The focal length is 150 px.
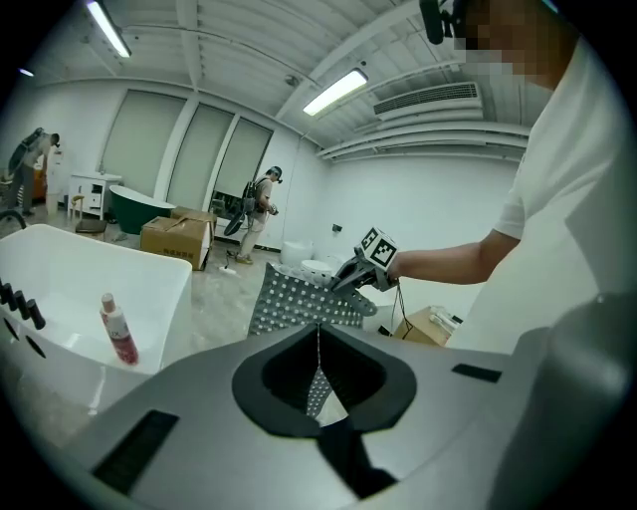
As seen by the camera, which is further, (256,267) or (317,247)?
(317,247)

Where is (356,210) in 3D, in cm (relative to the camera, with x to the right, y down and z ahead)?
(67.2, -72.7, 253.0)

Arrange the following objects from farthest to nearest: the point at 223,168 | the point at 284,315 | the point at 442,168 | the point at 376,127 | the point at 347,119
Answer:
the point at 223,168 → the point at 347,119 → the point at 376,127 → the point at 442,168 → the point at 284,315

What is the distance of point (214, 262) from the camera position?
1934 mm

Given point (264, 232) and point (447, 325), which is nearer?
point (447, 325)

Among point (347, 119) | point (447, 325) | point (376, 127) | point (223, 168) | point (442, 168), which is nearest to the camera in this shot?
point (447, 325)

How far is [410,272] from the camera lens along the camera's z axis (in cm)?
34.2

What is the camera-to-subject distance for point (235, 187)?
108.91 inches

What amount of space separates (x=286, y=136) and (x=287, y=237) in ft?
7.489

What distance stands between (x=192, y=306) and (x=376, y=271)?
152.2cm

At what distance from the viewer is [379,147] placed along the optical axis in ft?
7.062

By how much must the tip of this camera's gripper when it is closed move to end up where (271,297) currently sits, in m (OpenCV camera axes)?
(-0.122, 0.056, 0.237)

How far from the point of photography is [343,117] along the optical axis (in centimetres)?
202.8

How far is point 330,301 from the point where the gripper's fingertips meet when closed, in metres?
0.285

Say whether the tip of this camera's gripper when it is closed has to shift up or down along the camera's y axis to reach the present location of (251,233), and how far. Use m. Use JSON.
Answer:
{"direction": "up", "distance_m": 0.334}

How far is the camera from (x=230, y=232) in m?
2.008

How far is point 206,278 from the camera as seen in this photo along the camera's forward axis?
1529mm

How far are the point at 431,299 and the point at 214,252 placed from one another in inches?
124.17

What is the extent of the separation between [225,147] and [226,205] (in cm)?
119.2

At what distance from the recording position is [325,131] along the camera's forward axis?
2576 mm

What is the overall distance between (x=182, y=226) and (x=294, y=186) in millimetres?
2420

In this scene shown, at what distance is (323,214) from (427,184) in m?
2.099

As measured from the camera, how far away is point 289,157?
2962 millimetres

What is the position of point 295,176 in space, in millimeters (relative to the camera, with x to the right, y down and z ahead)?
(-519, -1690, 3138)

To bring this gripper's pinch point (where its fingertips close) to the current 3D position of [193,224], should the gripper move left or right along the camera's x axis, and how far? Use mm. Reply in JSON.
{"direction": "left", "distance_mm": 1396}

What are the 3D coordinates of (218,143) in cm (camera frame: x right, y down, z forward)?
(-199.2, -216.5, 228.6)

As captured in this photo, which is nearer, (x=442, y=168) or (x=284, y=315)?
(x=284, y=315)
